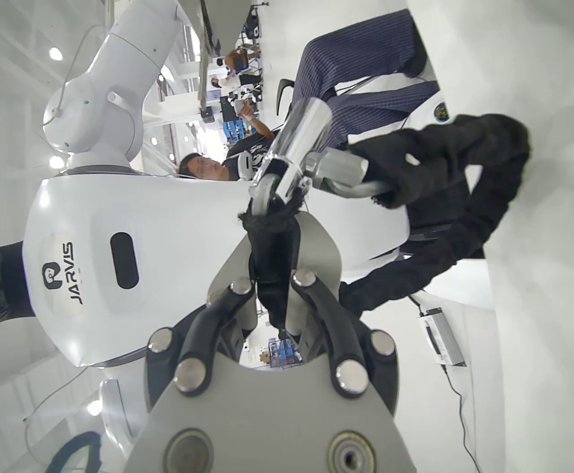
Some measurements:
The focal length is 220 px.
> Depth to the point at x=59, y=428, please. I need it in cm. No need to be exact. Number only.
259
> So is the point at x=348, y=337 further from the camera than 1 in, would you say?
Yes
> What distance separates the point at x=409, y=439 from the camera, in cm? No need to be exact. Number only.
151
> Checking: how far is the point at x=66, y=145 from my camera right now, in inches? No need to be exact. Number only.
12
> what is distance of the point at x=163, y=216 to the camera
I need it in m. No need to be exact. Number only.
0.29
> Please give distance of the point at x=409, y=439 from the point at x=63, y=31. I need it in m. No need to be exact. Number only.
7.36
